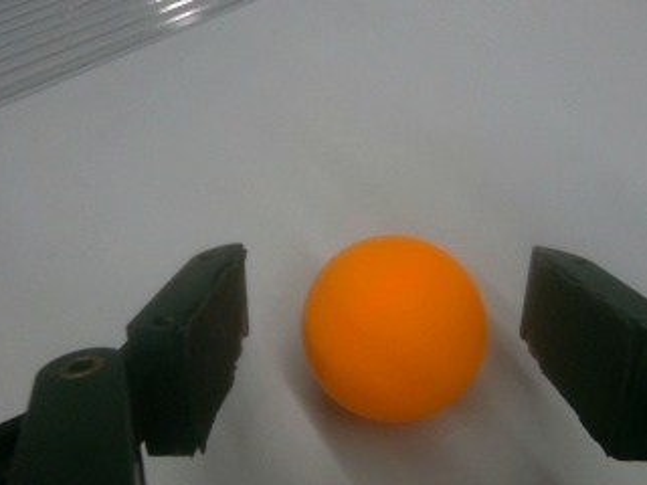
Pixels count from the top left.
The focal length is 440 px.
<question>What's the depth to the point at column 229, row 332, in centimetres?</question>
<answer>8.5 cm.</answer>
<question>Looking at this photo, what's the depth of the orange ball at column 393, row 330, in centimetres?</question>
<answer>8.7 cm.</answer>
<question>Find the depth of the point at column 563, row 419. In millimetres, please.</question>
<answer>106 mm.</answer>
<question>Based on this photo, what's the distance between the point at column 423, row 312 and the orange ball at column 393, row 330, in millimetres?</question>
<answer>7 mm.</answer>
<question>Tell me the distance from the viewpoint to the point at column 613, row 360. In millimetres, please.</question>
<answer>67 mm.</answer>
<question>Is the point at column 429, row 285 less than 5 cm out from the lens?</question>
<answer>Nope.</answer>
